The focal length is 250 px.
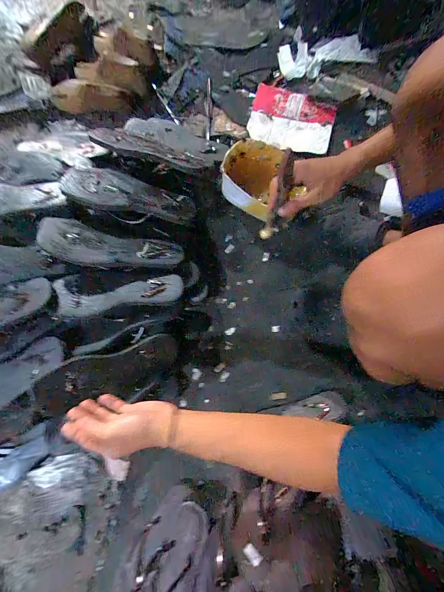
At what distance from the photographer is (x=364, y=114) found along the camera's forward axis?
0.66 meters

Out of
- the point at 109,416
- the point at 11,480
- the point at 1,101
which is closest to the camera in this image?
the point at 109,416

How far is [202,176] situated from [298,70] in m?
0.51

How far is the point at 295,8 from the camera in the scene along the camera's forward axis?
79.2cm

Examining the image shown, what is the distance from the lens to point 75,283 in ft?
1.51

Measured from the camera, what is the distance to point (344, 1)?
72.4 cm

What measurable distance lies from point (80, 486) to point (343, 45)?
1.32 m

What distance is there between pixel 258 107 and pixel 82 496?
3.408ft

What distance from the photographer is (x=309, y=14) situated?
29.12 inches

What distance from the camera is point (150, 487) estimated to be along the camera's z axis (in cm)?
49.6

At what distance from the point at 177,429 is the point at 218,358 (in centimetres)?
24.9

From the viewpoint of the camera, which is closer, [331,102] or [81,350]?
[81,350]

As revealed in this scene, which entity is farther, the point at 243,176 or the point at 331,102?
the point at 331,102

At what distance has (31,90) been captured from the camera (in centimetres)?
69.2

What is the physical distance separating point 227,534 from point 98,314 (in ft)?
1.45

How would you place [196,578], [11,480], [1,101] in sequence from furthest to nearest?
[1,101]
[11,480]
[196,578]

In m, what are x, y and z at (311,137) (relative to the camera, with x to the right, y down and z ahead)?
(0.242, -0.431, 0.675)

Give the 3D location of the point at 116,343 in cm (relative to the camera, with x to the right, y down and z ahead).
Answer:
(-20.7, 9.3, 48.8)

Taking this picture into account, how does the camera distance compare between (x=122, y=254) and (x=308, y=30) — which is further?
(x=308, y=30)

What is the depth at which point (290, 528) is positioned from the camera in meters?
0.38

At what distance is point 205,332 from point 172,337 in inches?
2.96

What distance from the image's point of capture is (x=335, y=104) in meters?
0.69

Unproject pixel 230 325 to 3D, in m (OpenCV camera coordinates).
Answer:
(0.018, 0.068, 0.570)
